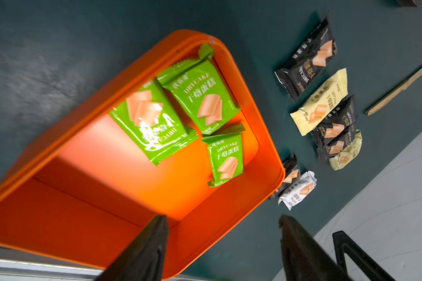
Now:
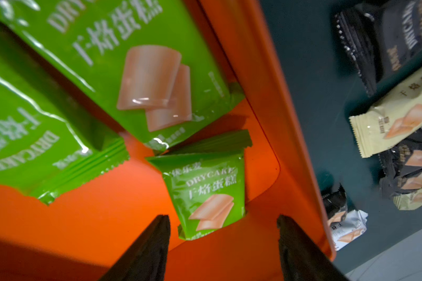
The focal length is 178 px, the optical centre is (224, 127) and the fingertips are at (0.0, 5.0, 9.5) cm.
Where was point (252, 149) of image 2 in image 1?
[245, 132]
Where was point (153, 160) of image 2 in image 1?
[204, 139]
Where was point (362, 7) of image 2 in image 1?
[283, 69]
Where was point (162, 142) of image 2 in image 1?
[210, 130]
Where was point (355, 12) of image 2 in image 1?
[280, 71]
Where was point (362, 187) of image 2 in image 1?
[308, 155]
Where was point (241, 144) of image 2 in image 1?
[240, 130]
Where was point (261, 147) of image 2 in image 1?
[249, 132]
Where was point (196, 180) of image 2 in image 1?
[221, 149]
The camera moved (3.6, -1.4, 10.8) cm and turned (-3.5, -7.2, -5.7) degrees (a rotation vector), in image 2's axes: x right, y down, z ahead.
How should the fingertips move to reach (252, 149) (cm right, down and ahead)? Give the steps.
Match in image 1: (245, 132)
Lens distortion: small, but non-square pixels can throw off triangulation
Depth ≈ 11.5 cm
Right of the camera = (x - centre x) × depth / focal length = (252 - 224) × 11.5 / 178 = 1.8 cm
Down from the camera = (y - centre y) × depth / focal length = (149 - 127) × 11.5 / 178 = 1.4 cm
From the fingertips = (right, down, depth) - fingertips = (1.8, 1.4, 11.5) - (0.0, 5.0, 9.5) = (1.8, -3.6, 2.0) cm
Would closing now pinch that exact spot? no
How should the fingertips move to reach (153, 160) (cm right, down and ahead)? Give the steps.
Match in image 1: (204, 139)
Lens distortion: small
Corrected for the turn = (204, 139) rotated by (3.5, 7.2, 5.7) degrees = (226, 127)
Shift in x = 226 - 153 = 73 px
Pixels from centre = 226 - 224 = 2 px
Depth = (focal length × move right - pixels from centre × move ahead) / shift = (178 × 3.6 - 2 × 10.8) / 73 = (640.8 - 21.6) / 73 = 619.2 / 73 = 8.5 cm
Right of the camera = (x - centre x) × depth / focal length = (153 - 224) × 8.5 / 178 = -3.4 cm
Down from the camera = (y - centre y) × depth / focal length = (160 - 127) × 8.5 / 178 = 1.6 cm
From the fingertips = (right, down, depth) - fingertips = (-3.4, 1.6, 8.5) - (0.0, 5.0, 9.5) = (-3.4, -3.4, -1.0) cm
Would closing now pinch that exact spot? no
